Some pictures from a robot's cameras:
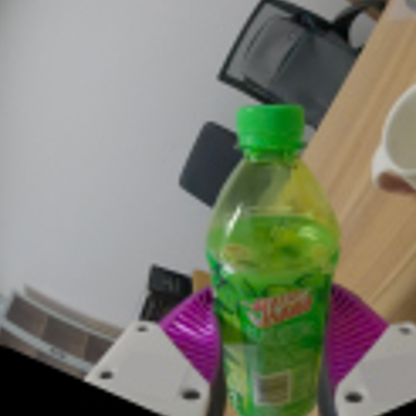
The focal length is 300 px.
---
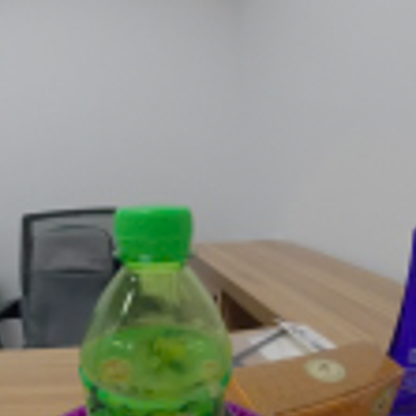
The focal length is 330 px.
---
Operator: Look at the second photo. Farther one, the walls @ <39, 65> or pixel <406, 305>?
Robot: walls @ <39, 65>
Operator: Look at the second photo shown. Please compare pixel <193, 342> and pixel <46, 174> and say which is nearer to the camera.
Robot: pixel <193, 342>
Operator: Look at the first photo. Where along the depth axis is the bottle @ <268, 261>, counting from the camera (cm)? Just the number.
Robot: 9.8
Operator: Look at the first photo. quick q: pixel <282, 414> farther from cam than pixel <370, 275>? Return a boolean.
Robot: false
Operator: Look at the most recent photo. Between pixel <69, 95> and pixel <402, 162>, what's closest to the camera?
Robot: pixel <402, 162>
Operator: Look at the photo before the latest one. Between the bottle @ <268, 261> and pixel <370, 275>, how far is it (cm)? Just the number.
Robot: 20.4
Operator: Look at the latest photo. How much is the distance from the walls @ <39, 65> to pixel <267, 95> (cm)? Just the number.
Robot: 107.4
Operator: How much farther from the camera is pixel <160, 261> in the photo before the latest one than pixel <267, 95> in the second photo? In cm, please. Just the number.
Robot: 50.3
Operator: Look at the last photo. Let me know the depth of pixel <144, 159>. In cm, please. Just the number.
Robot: 150.1
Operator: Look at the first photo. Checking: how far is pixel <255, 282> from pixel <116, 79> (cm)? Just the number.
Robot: 156.6
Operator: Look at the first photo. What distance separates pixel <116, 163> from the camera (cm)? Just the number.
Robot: 163.7
